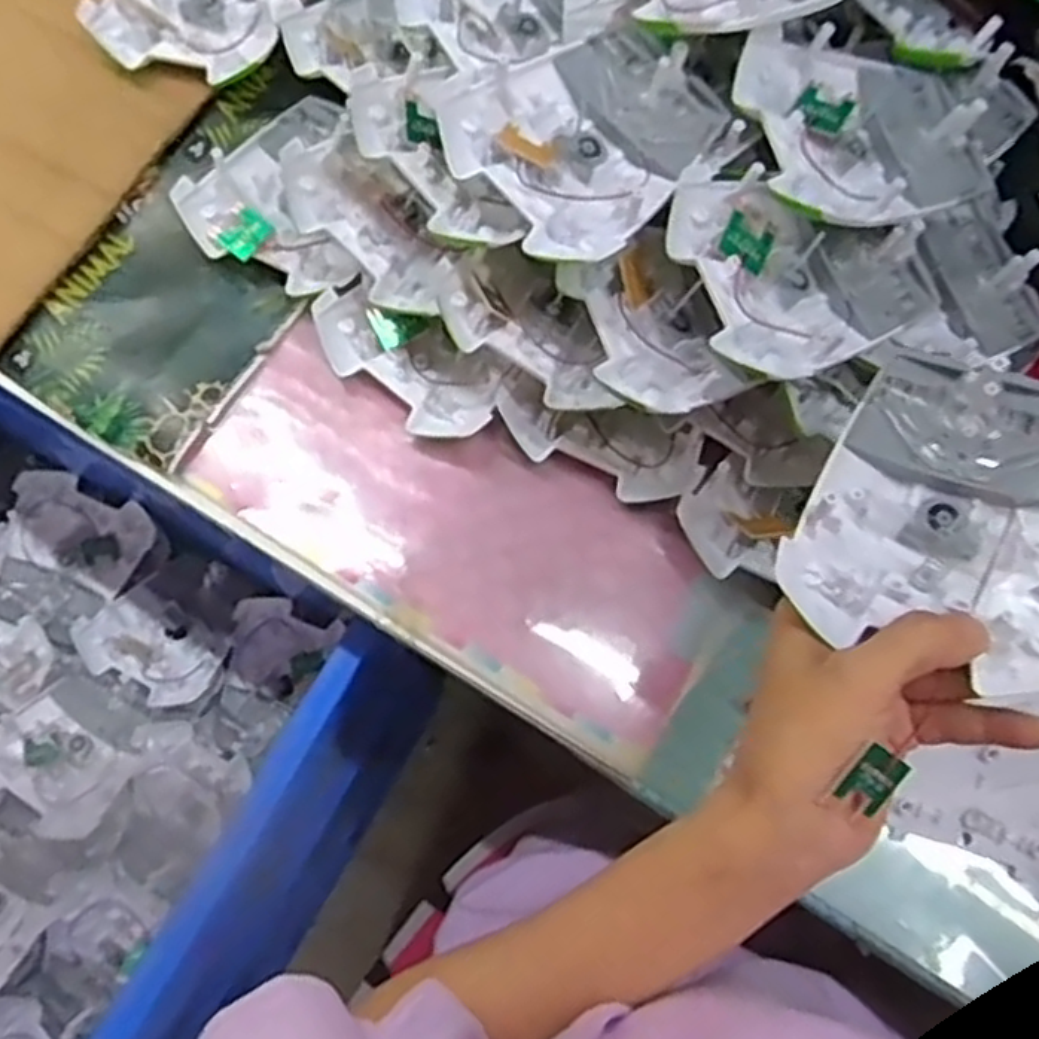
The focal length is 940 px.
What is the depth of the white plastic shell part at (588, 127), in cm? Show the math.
Edges: (522, 249), (716, 93)
Physical span ≈ 10.7 cm
Span in pixels = sqrt((716 - 522)^2 + (249 - 93)^2) = 249 px
Depth = focal length * physical span / span in pixels = 940 * 10.7 / 249 = 40.4 cm
